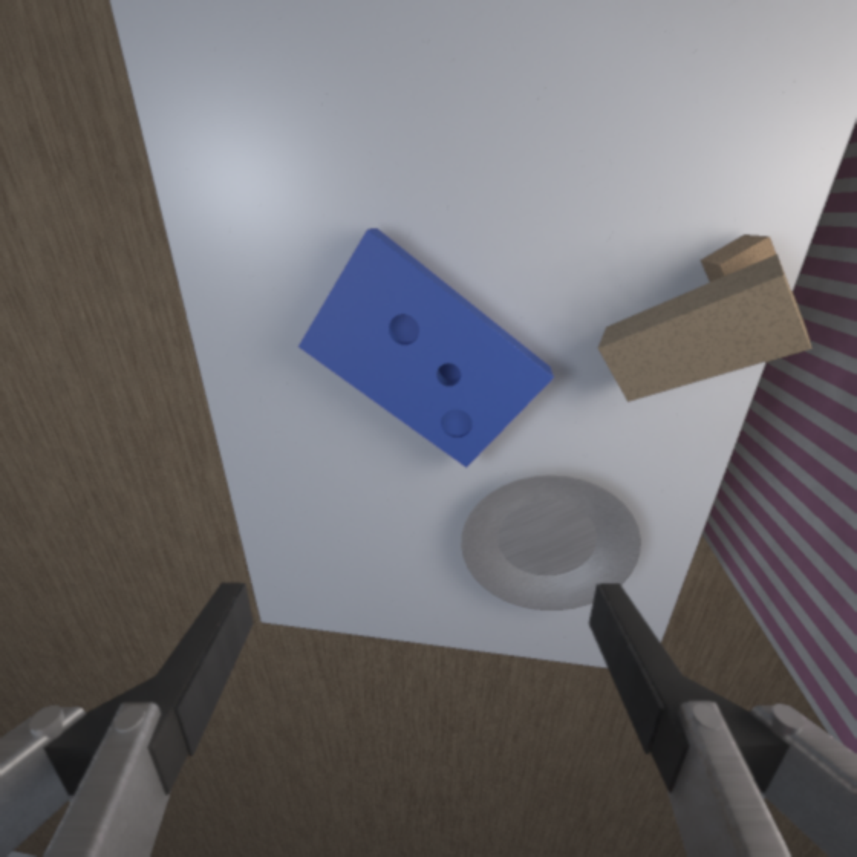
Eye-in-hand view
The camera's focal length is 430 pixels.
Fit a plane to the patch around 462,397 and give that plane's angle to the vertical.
about 90 deg
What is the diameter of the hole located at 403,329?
about 2.8 cm
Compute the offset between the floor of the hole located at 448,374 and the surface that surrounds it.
about 1.8 cm
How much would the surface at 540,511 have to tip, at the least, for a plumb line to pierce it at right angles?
about 0 deg
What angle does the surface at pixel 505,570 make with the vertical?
about 70 deg
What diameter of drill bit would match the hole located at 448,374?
about 2.3 cm
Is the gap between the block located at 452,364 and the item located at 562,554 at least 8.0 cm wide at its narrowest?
nope
